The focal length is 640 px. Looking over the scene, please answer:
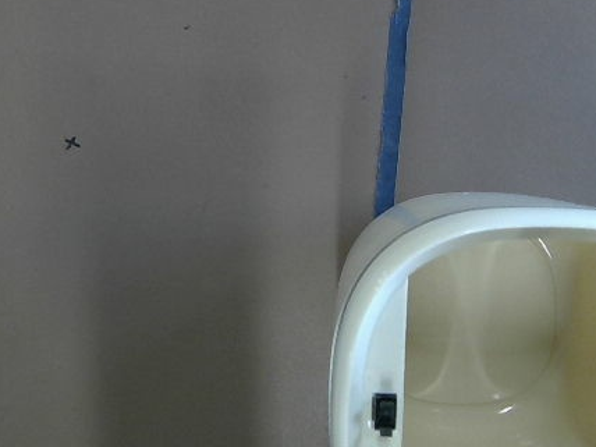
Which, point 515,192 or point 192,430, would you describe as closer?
point 515,192

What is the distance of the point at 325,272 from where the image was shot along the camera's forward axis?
344 mm

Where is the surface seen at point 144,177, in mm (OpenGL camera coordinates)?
(-82, 24, -342)

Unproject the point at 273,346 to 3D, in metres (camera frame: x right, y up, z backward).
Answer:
(-0.013, -0.065, -0.350)

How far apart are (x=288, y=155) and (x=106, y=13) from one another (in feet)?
0.396

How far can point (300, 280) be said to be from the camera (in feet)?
1.133

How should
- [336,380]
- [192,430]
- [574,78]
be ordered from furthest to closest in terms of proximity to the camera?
[192,430], [574,78], [336,380]

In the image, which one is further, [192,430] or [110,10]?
[192,430]

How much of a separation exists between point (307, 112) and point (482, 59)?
95mm

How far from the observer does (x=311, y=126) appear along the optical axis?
33.4 cm

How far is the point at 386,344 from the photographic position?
21.2 centimetres

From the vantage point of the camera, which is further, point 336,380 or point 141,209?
point 141,209

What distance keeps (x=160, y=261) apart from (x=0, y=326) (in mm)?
95

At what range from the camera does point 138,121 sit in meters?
0.338

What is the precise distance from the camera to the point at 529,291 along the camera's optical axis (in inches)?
13.24

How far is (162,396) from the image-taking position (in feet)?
1.170

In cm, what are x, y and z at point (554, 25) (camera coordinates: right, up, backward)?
(13.2, 10.1, -32.3)

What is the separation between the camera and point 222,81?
0.333 meters

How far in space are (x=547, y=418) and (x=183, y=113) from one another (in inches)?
9.72

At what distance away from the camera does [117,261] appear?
0.348m

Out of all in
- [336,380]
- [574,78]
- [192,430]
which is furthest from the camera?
[192,430]

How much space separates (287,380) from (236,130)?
13.7 cm

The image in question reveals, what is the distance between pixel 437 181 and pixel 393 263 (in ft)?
0.468
